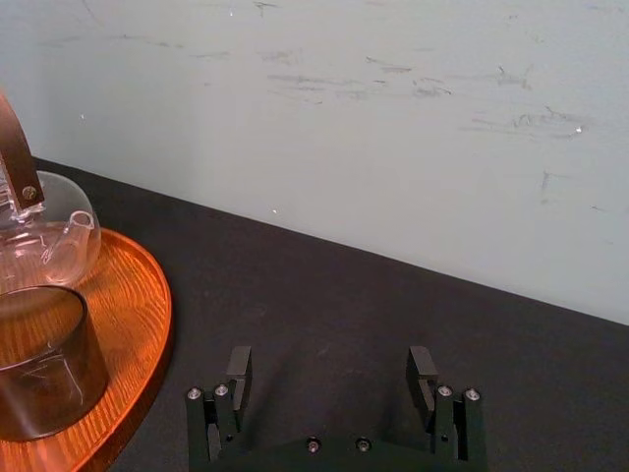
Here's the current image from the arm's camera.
Prompt: What's the distance from my viewpoint to the spot at pixel <185, 223>? A rough figure will do. Use a full sentence.
Response: The photo places the spot at pixel <185, 223> at a depth of 43 cm.

Prompt: How far is the spot at pixel <424, 194> from me, looking through this camera? A rough figure will do. Use a full sentence.
Response: The distance from the camera to the spot at pixel <424, 194> is 36 cm.

Prompt: the spot at pixel <417, 425> further than 50 cm from cam
Response: no

Prompt: Identify whichever of the spot at pixel <505, 273> and the spot at pixel <337, 399> lies farther from the camera. Use a full sentence.
Response: Of the spot at pixel <505, 273> and the spot at pixel <337, 399>, the more distant from the viewpoint is the spot at pixel <505, 273>.

